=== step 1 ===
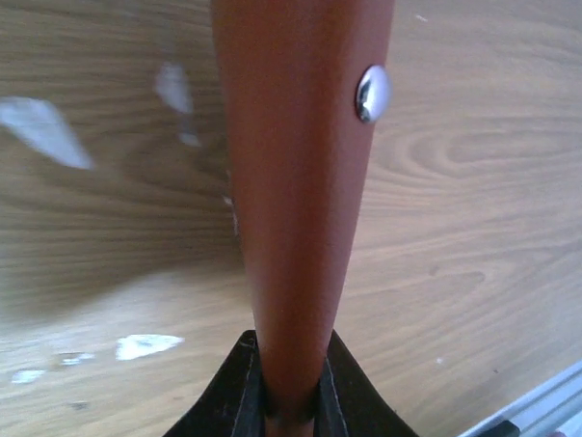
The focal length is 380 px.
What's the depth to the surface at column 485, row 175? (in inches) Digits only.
7.4

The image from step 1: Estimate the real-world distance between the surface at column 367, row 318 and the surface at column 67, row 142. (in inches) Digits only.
5.4

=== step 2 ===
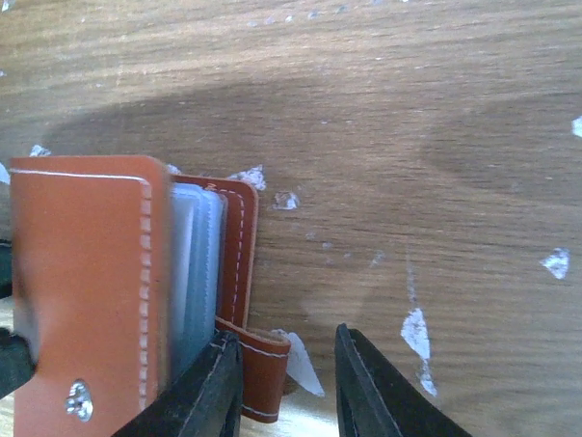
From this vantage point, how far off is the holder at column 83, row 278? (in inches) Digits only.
3.0

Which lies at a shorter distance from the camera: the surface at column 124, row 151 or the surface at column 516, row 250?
surface at column 516, row 250

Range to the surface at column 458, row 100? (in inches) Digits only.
3.5

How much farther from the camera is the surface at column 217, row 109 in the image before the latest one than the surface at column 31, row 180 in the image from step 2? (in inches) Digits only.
0.9

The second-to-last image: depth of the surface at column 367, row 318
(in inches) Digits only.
6.8

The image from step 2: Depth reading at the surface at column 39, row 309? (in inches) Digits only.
3.4

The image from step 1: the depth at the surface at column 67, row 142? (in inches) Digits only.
3.7

